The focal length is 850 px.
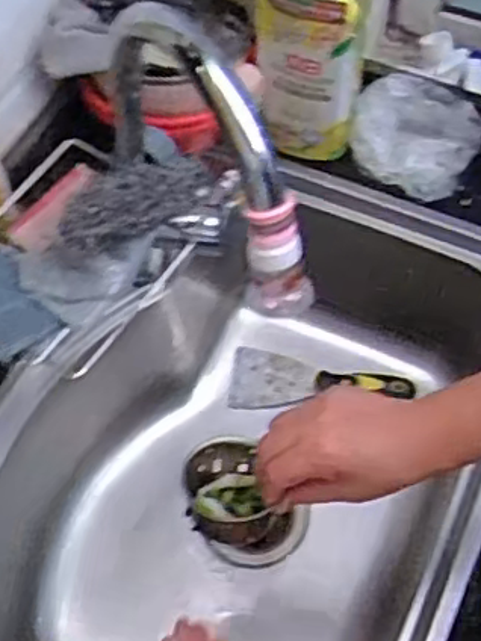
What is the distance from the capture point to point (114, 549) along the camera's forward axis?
3.011 feet

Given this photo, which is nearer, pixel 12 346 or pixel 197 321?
pixel 12 346

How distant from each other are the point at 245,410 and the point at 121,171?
37.7 centimetres

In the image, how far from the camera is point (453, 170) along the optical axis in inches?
34.48

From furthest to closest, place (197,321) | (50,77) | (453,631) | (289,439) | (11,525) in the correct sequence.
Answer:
(197,321) > (11,525) > (50,77) > (453,631) > (289,439)

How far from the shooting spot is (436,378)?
2.996ft

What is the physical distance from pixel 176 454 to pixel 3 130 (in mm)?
388

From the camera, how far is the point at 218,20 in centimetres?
84.6

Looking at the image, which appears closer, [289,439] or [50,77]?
[289,439]

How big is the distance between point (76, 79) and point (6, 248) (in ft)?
0.733

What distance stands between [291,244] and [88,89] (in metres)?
0.388

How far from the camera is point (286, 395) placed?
95.4cm

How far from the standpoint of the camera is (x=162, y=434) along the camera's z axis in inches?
37.40

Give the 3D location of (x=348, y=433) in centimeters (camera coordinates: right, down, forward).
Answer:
(6.9, 7.2, 54.4)

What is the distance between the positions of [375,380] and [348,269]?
129mm

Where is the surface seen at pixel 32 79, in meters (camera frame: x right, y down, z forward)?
(-0.191, -0.220, 0.789)

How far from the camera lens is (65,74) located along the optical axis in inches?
31.35

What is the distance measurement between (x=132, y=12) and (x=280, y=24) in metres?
0.162

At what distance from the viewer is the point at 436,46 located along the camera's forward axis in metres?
0.930

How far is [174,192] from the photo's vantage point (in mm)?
637

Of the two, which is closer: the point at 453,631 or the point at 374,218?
the point at 453,631

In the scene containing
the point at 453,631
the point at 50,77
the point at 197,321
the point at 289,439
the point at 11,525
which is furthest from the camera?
the point at 197,321

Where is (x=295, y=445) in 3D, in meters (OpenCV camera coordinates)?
(0.035, 0.081, 0.547)
